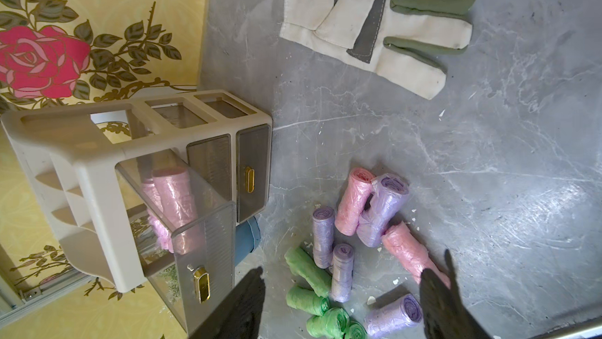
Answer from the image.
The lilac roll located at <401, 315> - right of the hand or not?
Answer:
yes
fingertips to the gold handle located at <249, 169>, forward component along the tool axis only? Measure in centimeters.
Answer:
~29.6 centimeters
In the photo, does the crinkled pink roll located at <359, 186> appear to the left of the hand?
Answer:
no
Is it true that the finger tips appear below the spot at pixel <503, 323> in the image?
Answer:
no
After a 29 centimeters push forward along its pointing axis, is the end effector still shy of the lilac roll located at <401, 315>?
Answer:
no
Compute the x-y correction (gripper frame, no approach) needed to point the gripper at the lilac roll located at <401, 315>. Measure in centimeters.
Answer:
9.3 centimeters to the right, 26.5 centimeters down
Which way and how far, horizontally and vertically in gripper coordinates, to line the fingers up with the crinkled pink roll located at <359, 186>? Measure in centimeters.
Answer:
3.1 centimeters to the right, 10.0 centimeters down
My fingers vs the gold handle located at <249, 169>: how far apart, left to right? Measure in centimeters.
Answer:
15.9 centimeters to the left
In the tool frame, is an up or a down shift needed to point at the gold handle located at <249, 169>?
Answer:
down
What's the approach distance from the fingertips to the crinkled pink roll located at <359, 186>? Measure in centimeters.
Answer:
~20.3 centimeters
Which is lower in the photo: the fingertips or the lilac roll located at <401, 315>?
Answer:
the lilac roll located at <401, 315>
